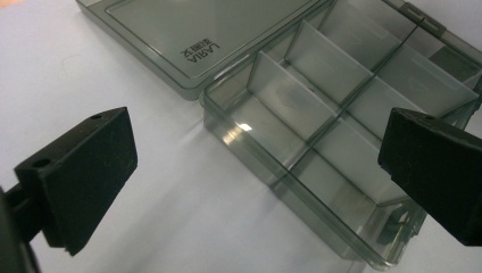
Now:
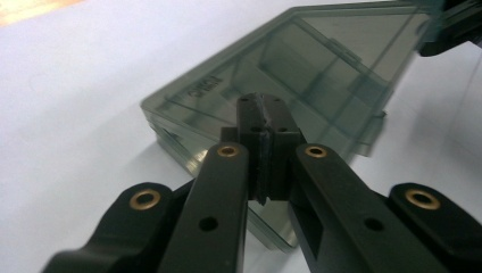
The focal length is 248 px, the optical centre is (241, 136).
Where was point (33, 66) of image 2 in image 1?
[62, 43]
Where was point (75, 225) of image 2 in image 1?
[121, 234]
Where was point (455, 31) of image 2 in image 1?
moved
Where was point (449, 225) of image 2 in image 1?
on the gripper
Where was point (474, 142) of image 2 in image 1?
out of view
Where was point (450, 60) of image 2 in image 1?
out of view
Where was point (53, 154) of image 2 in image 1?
hidden
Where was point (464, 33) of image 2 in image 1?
moved
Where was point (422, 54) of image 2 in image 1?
moved
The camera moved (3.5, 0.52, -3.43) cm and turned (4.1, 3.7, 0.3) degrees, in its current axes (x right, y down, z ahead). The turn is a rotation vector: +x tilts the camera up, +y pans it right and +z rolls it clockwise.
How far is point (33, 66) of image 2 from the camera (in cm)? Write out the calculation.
Same point in image 1: (62, 43)
Lens distortion: small
With the camera's turn undone = (62, 43) rotated by (-4.1, -3.7, -0.3) degrees = (41, 60)
Shift in x = 41 - 33 = 8 px, too small to triangulate
Depth ≈ 21.1 cm
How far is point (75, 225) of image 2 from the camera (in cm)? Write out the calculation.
Same point in image 1: (121, 234)
Lens distortion: small
With the camera's turn undone = (121, 234) rotated by (-4.1, -3.7, -0.3) degrees = (97, 260)
Shift in y = 260 - 225 = 35 px
Pixels from centre = 260 - 136 = 124 px
Depth = (focal length × move down - pixels from centre × move ahead) / shift = (248 × 0.52 - 124 × (-3.43)) / 35 = (128.96 - (-425.32)) / 35 = 554.28 / 35 = 15.8 cm
